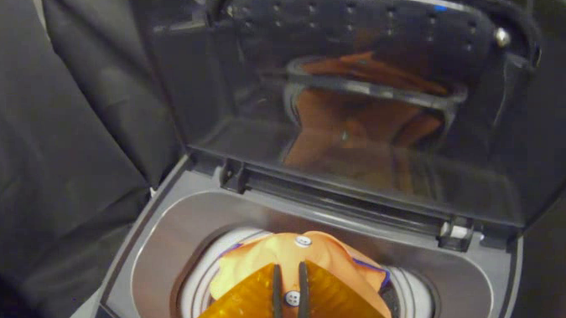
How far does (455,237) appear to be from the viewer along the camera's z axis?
19.1cm

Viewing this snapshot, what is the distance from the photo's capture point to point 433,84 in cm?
13.6

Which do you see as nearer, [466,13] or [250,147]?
[466,13]

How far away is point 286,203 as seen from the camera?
0.851 ft

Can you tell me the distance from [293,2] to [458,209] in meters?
0.215

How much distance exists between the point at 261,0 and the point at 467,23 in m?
0.115

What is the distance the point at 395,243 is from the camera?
0.715ft

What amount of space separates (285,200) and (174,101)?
0.154 m

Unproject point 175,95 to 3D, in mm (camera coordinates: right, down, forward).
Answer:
(-99, -66, 229)

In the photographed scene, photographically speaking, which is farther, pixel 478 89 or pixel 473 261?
pixel 473 261

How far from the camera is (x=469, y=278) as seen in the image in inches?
7.00

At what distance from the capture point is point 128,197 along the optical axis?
100.5 cm

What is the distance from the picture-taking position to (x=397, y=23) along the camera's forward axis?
114mm

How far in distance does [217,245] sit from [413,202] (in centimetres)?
21.3

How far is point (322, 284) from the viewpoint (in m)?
0.115

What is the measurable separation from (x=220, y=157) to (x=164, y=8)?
0.177m

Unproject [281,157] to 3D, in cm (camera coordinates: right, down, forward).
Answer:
(-0.2, -0.1, 24.5)

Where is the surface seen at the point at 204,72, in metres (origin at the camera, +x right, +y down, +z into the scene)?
(-0.062, -0.078, 0.196)

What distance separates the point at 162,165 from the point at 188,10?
981 mm

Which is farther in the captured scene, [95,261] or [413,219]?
[95,261]

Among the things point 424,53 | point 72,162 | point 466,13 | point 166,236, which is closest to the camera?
point 466,13

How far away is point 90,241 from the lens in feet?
2.919

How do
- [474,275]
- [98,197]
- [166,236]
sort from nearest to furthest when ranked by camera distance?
[474,275] → [166,236] → [98,197]
